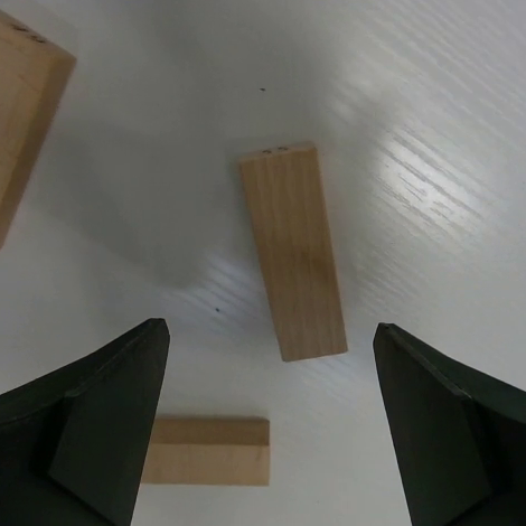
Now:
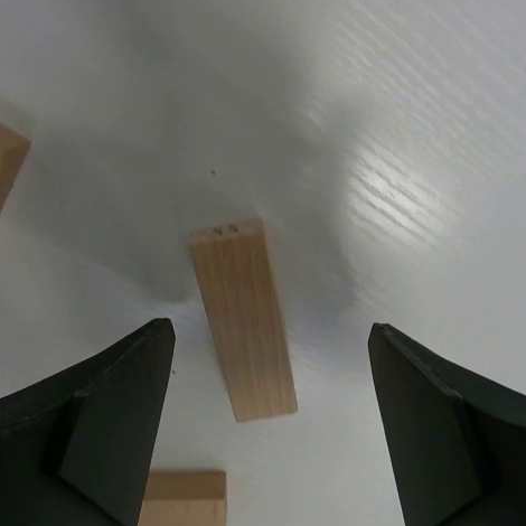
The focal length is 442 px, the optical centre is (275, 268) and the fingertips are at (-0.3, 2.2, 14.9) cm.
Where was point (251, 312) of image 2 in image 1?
[301, 240]
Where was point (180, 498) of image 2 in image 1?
[223, 443]
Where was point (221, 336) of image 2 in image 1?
[269, 266]
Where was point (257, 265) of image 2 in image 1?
[309, 186]
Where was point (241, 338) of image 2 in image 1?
[290, 269]
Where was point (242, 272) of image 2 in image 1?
[292, 194]
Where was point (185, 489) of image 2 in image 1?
[227, 435]
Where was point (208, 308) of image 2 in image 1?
[257, 233]
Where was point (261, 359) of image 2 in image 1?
[310, 294]
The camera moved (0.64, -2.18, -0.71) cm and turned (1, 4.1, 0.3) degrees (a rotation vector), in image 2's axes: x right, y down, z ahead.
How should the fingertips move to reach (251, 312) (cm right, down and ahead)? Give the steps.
In image 1: (301, 240)
Lens distortion: small
With the camera's turn undone = (301, 240) rotated by (-1, -4.1, -0.3) degrees = (269, 248)
Shift in y = 248 - 312 = -64 px
Pixels from centre = 248 - 268 = -20 px
Depth = (focal length * move down - pixels from centre * move ahead) / shift = (442 * (-2.18) - (-20) * (-0.71)) / (-64) = (-963.56 - 14.2) / (-64) = -977.76 / (-64) = 15.3 cm
Right of the camera = (x - centre x) * depth / focal length = (251 - 275) * 15.3 / 442 = -0.8 cm
Down from the camera = (y - centre y) * depth / focal length = (312 - 268) * 15.3 / 442 = 1.5 cm
Offset = (right, down, depth) - fingertips = (-0.8, 1.5, 15.3) - (-0.3, 2.2, 14.9) = (-0.5, -0.7, 0.4) cm
If I closed now, would that point be between the fingertips? maybe
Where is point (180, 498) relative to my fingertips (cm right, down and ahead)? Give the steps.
In image 1: (223, 443)
Lens distortion: small
With the camera's turn undone = (223, 443) rotated by (-1, -4.1, -0.3) degrees = (191, 454)
Shift in y = 454 - 498 = -44 px
Pixels from centre = 454 - 268 = 186 px
Depth = (focal length * move down - pixels from centre * move ahead) / shift = (442 * (-2.18) - 186 * (-0.71)) / (-44) = (-963.56 - (-132.06)) / (-44) = -831.5 / (-44) = 18.9 cm
Right of the camera: about -4.1 cm
Down from the camera: about 10.0 cm
Offset = (right, down, depth) - fingertips = (-4.1, 10.0, 18.9) - (-0.3, 2.2, 14.9) = (-3.8, 7.8, 4.0) cm
If I closed now, would that point be between the fingertips? no
